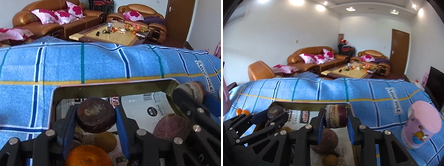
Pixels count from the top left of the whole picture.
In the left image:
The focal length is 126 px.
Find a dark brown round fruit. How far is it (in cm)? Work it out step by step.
Location: (96, 114)
Endpoints: (78, 125), (111, 105)
Size in the image = √((111 − 78)² + (125 − 105)²) = 39 px
Actual size ≈ 3.5 cm
Depth = focal length × actual size ÷ size in the image = 126 × 3.5 ÷ 39 = 11.3 cm
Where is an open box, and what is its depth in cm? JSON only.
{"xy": [116, 87], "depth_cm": 18.3}
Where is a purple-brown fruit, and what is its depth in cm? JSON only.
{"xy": [171, 126], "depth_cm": 11.4}
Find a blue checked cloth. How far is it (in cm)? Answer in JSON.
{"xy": [78, 68], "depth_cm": 20.9}
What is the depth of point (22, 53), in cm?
20.6
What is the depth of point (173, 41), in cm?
310.7
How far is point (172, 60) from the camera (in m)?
0.236
